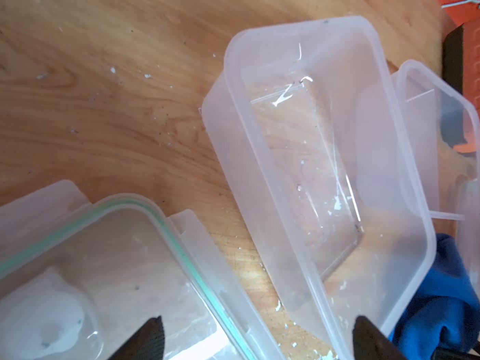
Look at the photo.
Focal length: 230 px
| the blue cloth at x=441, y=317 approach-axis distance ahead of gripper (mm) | 88 |
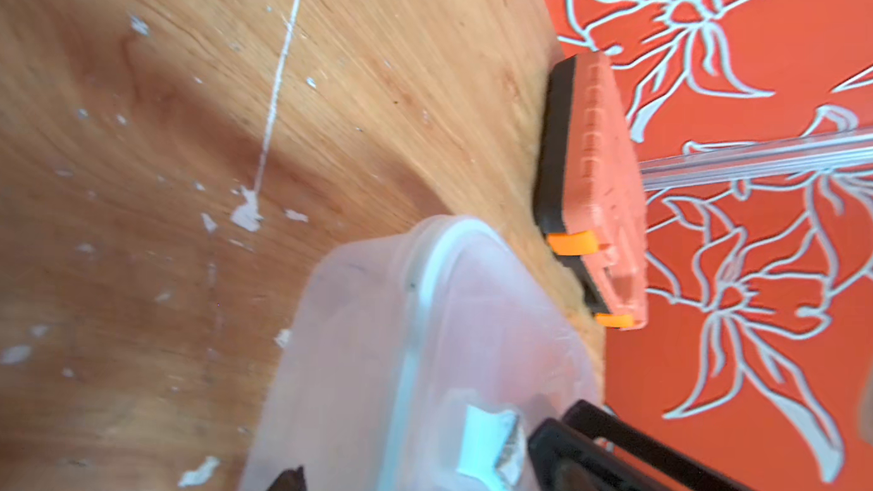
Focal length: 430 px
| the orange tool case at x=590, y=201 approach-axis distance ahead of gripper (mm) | 266 |
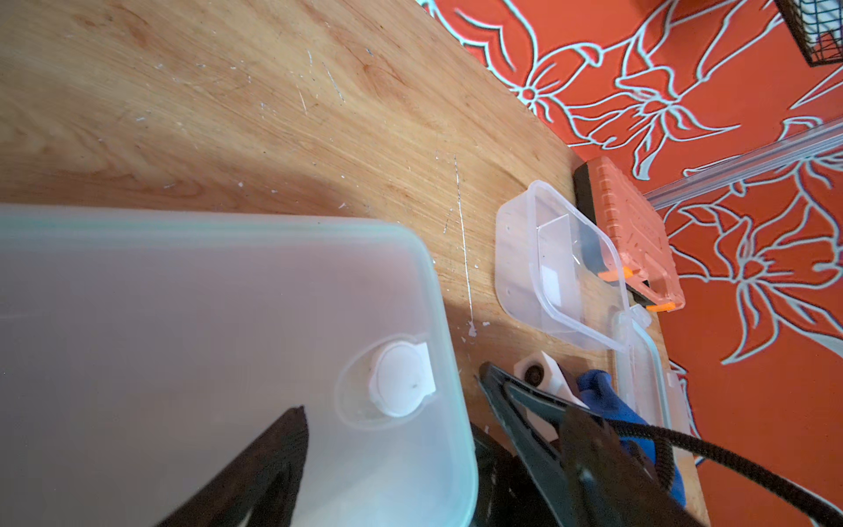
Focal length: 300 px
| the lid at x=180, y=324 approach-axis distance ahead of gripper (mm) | 50 |
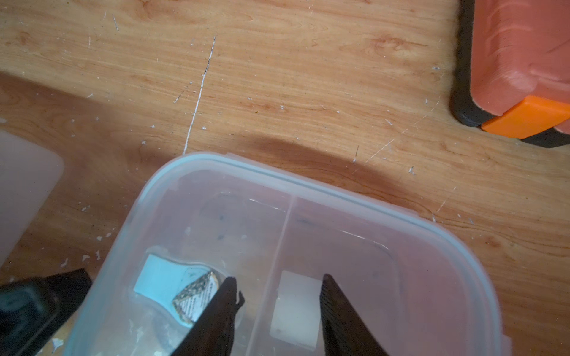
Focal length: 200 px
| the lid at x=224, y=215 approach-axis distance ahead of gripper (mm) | 80 |
